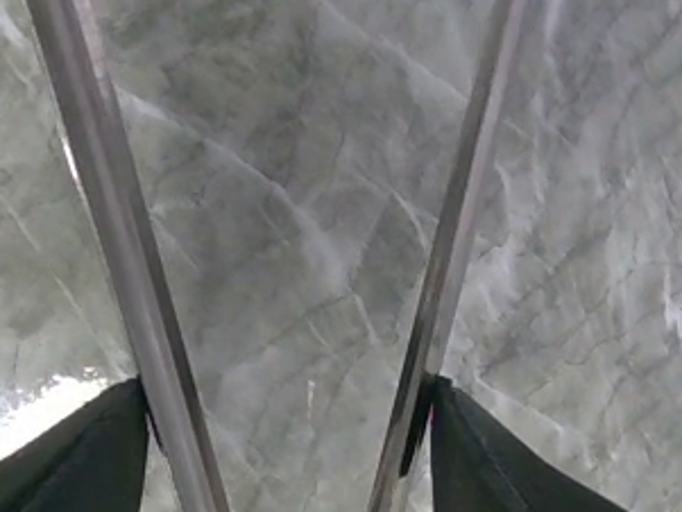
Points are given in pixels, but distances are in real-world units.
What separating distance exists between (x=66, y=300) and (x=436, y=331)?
7.5 centimetres

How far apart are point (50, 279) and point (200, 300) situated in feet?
0.09

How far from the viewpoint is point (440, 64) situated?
0.564 feet

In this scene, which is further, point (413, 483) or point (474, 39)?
point (413, 483)

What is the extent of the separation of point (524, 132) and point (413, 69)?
0.089 ft

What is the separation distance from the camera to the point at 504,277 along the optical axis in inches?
7.42

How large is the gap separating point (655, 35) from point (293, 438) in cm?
11.0

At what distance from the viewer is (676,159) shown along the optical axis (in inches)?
7.53

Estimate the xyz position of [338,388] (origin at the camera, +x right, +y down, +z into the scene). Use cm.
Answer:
(-0.1, 2.8, 18.6)

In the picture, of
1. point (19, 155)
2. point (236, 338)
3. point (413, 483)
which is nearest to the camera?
point (19, 155)

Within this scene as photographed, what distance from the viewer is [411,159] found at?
176mm

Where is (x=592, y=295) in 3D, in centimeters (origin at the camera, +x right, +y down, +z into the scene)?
(5.5, 0.9, 19.5)

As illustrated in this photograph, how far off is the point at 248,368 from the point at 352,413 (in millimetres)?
25

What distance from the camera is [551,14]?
0.17 m

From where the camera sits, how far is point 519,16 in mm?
173

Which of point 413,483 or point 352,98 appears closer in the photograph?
point 352,98

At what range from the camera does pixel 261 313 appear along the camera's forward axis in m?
0.18

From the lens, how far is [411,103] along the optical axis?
0.17 metres

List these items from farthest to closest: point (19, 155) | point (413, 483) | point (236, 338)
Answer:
point (413, 483) > point (236, 338) > point (19, 155)

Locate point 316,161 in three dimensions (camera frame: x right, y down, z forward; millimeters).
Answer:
(-5, -18, 171)

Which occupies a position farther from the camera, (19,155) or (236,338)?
(236,338)

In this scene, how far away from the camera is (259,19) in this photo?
16.1cm

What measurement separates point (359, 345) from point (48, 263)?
0.209 feet
